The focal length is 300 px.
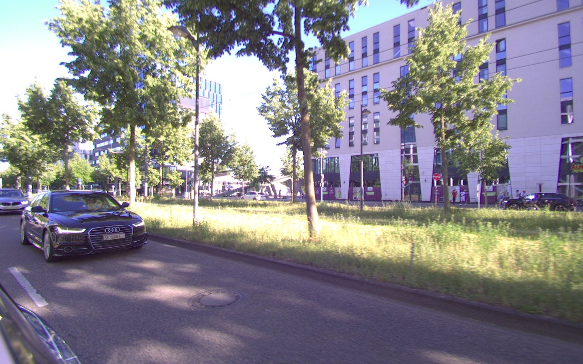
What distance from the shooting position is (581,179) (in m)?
32.1

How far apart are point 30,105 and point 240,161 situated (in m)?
27.3

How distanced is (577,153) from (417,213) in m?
31.2

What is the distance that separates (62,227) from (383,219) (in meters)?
11.9

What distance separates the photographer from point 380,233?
370 inches

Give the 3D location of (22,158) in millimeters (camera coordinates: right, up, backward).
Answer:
(-22018, 1797, -25249)

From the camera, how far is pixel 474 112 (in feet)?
51.7

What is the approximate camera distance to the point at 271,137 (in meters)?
21.7

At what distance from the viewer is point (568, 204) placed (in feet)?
72.7

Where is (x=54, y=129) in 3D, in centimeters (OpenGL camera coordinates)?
(-1467, 317, -1914)

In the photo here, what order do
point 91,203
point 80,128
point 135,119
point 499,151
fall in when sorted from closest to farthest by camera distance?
1. point 91,203
2. point 135,119
3. point 80,128
4. point 499,151

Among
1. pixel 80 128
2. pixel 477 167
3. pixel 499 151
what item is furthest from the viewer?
pixel 477 167

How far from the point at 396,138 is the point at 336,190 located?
12087 mm

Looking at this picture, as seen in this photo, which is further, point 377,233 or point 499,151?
point 499,151

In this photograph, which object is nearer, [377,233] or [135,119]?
[377,233]

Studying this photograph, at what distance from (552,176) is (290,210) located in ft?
97.6

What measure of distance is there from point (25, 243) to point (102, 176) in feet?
268

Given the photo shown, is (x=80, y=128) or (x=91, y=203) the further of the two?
(x=80, y=128)

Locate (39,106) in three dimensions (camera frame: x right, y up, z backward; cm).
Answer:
(-1423, 415, -1739)

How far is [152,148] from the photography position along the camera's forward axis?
36.4m

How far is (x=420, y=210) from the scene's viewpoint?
16334mm

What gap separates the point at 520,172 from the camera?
32878mm

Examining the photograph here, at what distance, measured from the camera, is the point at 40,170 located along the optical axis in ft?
86.6
